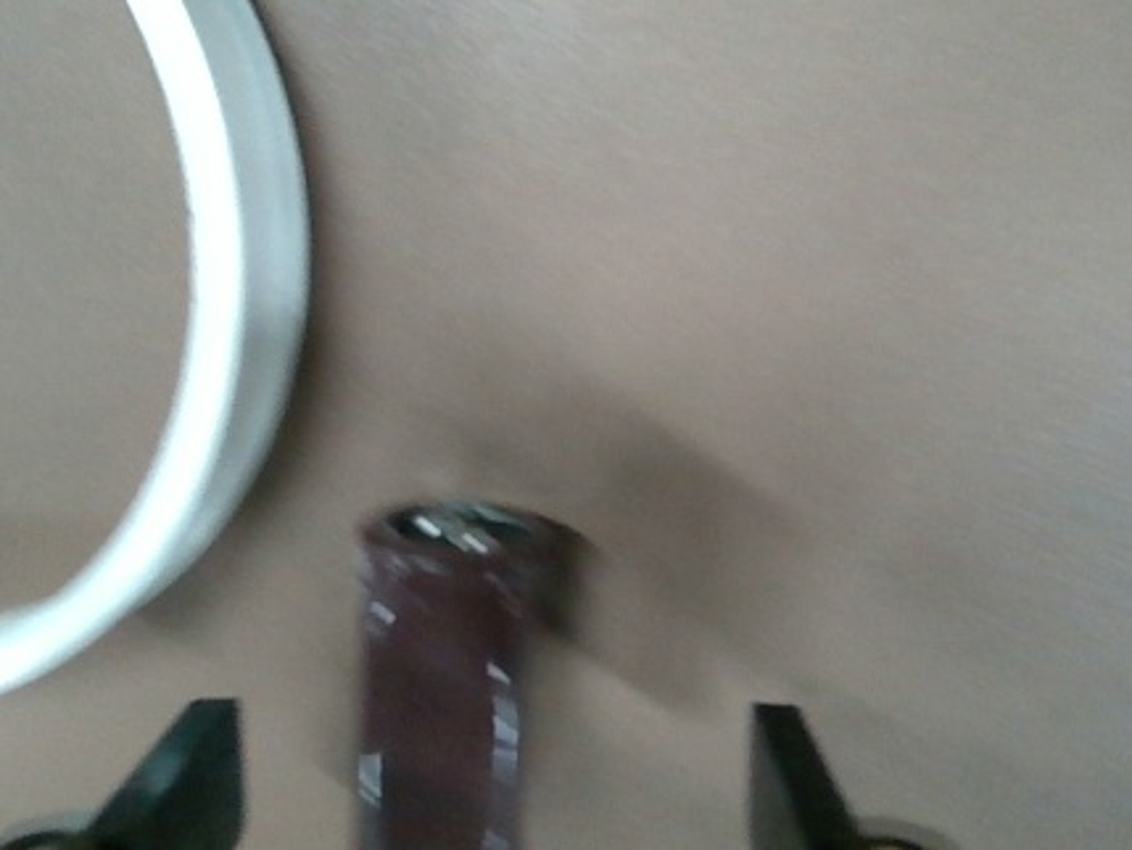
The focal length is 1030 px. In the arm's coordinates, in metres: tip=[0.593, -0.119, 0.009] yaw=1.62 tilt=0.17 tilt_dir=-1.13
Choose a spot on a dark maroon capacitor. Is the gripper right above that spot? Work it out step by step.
Dark maroon capacitor: at (444, 719)
Going straight down, the gripper lands at: (493, 772)
Error right in the picture ≈ -0.006 m
Error up in the picture ≈ 0.011 m
Picture right, in the arm's axes = (cos(yaw), sin(yaw)) = (cos(1.62), sin(1.62)) = (-0.049, 0.999)
Picture up, in the arm's axes = (-sin(yaw), cos(yaw)) = (-0.999, -0.049)
Move = error right · picture right + error up · picture up = -0.006 · (-0.049, 0.999) + 0.011 · (-0.999, -0.049) = (-0.011, -0.007) m
Target = tip + move = (0.593, -0.119) + (-0.011, -0.007) = (0.582, -0.126) m
Length of the move = √((-0.011)² + (-0.007)²) = 0.013 m
Lined up (within 0.02 m)? 0.013 < 0.02, so yes
